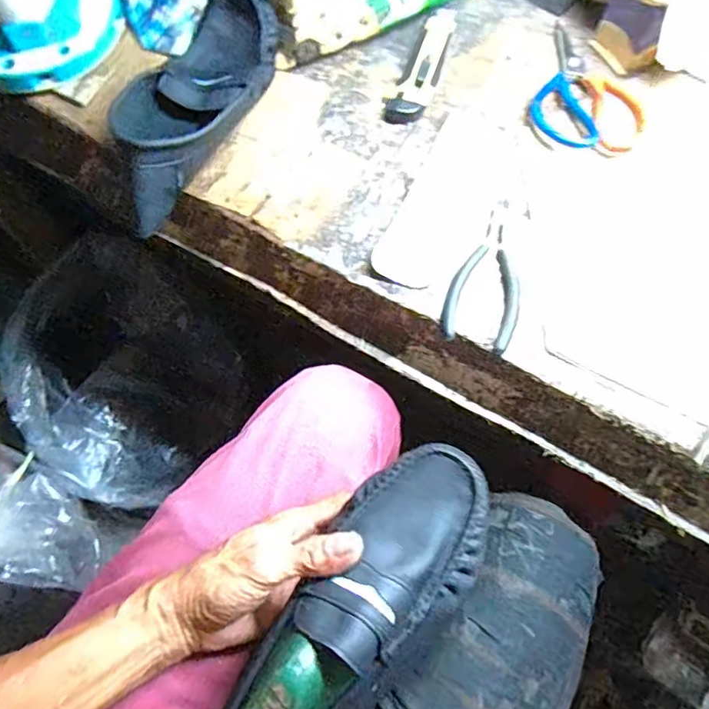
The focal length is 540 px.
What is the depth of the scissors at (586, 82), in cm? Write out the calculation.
Opposite edges: (553, 39), (645, 128)
True span parallel to the image plane ≈ 12.8 cm
Span in pixels = √((645 − 553)² + (128 − 39)²) = 128 px
Depth = focal length × true span ÷ span in pixels = 540 × 12.8 ÷ 128 = 54.0 cm
